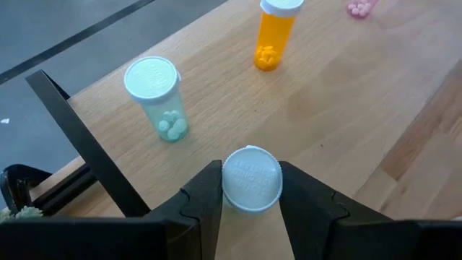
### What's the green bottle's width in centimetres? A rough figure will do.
roughly 2 cm

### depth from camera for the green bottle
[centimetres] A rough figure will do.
roughly 11 cm

